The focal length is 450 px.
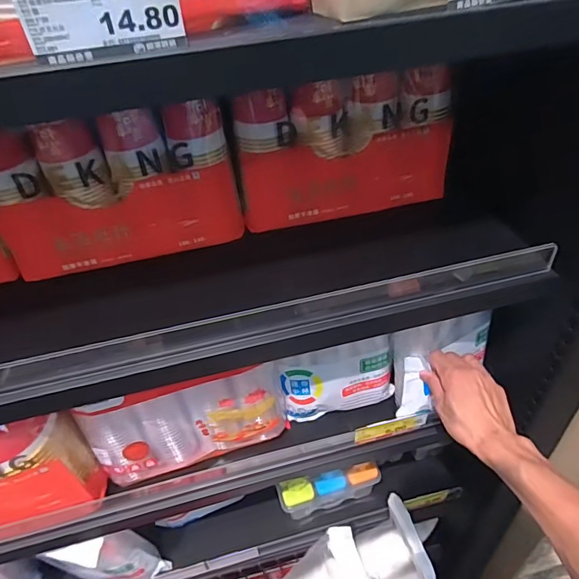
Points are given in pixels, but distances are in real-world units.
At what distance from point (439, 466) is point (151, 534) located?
58.3cm

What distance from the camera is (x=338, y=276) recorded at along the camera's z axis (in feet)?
2.069

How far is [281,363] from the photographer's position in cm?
62.9

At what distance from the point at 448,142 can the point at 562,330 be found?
0.278 m

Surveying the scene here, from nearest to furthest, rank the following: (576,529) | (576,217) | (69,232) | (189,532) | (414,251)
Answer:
1. (576,529)
2. (576,217)
3. (69,232)
4. (414,251)
5. (189,532)

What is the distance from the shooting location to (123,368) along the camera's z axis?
1.783 ft

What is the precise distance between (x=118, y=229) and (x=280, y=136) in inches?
8.85

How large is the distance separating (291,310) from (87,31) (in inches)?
16.61

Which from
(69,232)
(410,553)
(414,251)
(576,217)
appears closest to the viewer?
(576,217)

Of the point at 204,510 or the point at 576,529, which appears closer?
the point at 576,529

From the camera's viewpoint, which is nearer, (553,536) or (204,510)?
(553,536)

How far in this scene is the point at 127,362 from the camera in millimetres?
551

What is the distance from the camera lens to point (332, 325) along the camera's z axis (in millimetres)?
620

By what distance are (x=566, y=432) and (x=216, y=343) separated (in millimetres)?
541

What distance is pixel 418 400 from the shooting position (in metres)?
0.633

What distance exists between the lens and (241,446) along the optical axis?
0.674 metres

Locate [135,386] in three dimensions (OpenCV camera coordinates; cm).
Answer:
(-18.7, 11.8, 55.3)

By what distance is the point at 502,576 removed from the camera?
3.653ft

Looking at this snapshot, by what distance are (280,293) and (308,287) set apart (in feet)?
0.132

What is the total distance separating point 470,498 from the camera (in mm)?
1161

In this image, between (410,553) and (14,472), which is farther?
(410,553)

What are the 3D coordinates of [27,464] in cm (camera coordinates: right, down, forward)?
(-29.5, 19.7, 51.2)

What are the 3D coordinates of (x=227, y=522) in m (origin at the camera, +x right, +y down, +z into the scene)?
(-0.118, 0.447, 0.870)
